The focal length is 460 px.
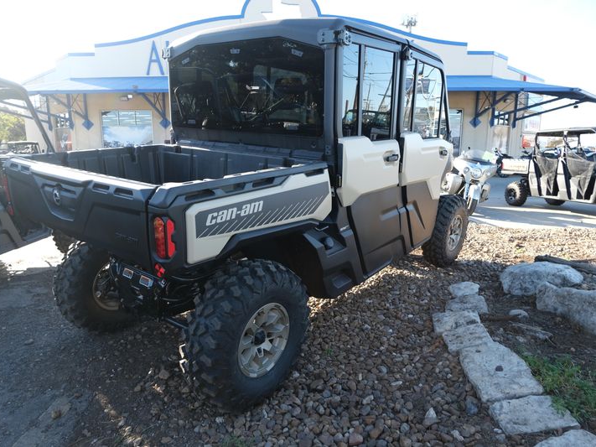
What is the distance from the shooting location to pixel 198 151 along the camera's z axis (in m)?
4.07

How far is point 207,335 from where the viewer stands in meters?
2.60

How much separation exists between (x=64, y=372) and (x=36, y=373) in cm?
22

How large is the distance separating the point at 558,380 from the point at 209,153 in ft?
10.2

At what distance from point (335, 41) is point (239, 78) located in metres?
0.95

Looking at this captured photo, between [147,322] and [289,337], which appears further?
[147,322]

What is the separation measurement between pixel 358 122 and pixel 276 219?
4.01 ft

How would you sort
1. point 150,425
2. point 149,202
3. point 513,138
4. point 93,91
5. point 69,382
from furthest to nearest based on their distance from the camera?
1. point 513,138
2. point 93,91
3. point 69,382
4. point 150,425
5. point 149,202

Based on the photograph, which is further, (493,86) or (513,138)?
(513,138)

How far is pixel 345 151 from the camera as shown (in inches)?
134

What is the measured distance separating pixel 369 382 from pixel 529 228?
6519 millimetres

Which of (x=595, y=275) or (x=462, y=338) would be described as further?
(x=595, y=275)

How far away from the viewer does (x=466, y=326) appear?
368cm

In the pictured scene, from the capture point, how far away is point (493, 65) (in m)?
17.5

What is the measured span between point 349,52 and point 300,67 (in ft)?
1.24

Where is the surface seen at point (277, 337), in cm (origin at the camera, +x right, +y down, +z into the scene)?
(-14, 77, 306)

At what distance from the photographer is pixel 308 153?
11.5ft

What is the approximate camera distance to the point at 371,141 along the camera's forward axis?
3.81m

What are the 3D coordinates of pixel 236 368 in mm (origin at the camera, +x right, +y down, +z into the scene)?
(-365, 865, 2708)

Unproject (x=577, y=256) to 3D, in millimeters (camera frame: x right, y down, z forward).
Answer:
(3846, 449, 6334)

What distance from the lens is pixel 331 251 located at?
3420 mm

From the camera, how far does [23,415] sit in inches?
118

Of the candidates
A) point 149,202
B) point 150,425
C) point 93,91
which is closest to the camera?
point 149,202
